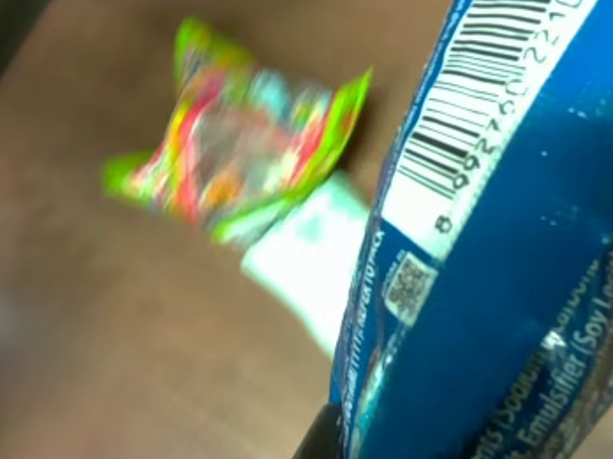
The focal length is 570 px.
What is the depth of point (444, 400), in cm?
6.2
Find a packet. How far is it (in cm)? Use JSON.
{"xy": [261, 125], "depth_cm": 34.9}
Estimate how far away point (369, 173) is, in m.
0.367
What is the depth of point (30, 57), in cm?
49.5
